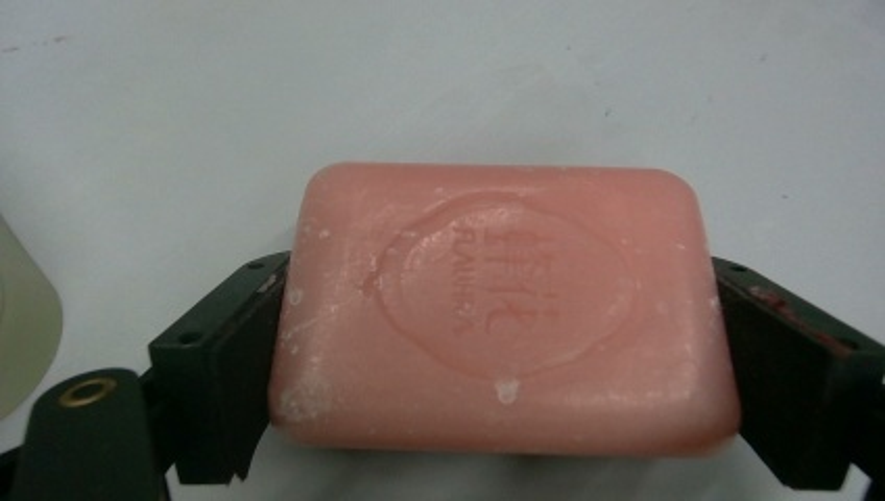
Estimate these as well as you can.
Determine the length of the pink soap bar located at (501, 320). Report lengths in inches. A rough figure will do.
3 in
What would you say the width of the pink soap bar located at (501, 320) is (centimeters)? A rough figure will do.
4 cm
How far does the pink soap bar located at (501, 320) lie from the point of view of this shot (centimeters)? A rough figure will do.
7 cm
